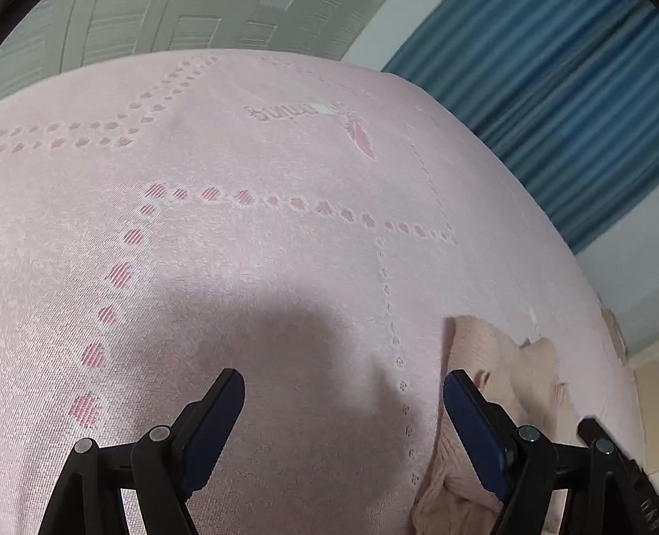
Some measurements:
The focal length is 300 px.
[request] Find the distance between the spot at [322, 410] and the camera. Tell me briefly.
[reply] The camera sees the spot at [322, 410] at a depth of 147 millimetres.
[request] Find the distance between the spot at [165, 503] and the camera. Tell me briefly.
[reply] The camera sees the spot at [165, 503] at a depth of 40 millimetres.
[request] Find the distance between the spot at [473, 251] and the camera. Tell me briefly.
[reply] The camera sees the spot at [473, 251] at a depth of 368 millimetres.
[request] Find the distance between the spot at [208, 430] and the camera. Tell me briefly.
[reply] The camera sees the spot at [208, 430] at a depth of 72 millimetres.
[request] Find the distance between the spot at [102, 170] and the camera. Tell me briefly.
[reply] The camera sees the spot at [102, 170] at a depth of 158 millimetres.
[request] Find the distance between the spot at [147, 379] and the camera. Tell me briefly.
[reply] The camera sees the spot at [147, 379] at a depth of 111 millimetres.
